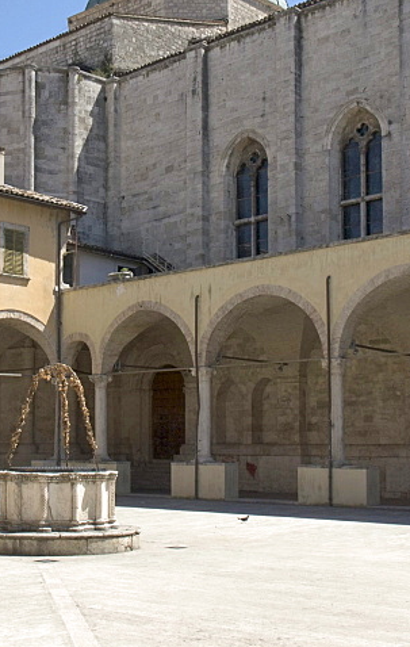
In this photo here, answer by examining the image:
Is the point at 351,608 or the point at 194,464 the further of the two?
the point at 194,464

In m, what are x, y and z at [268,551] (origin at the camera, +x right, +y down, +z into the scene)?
(0.76, 2.73, 14.74)

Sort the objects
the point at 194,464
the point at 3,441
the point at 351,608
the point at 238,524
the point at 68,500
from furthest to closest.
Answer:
the point at 3,441
the point at 194,464
the point at 238,524
the point at 68,500
the point at 351,608

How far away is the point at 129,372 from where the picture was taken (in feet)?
94.7

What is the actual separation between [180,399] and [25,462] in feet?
14.6

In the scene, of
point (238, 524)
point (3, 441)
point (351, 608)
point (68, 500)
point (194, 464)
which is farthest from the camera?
point (3, 441)

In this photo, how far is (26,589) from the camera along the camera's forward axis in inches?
424

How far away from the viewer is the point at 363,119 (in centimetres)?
2879

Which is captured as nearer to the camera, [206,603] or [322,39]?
[206,603]

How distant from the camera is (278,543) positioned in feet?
51.9

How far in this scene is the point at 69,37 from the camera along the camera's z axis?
1526 inches

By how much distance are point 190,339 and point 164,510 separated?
16.0 ft

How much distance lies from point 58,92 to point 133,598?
26.6m

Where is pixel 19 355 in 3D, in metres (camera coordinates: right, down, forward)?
(-5.03, 0.86, 32.22)

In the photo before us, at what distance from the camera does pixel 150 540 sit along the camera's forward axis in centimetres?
1574

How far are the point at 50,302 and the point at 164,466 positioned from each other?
19.2 feet

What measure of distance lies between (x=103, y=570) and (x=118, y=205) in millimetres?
23340

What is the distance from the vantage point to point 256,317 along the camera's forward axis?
2924 cm

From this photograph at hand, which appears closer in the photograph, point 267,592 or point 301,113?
point 267,592

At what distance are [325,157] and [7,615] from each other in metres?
21.5

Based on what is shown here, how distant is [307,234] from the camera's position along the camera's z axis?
97.1ft

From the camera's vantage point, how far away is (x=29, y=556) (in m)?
13.4

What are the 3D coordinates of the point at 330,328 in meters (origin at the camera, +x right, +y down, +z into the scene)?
(2.40, 0.07, 23.01)
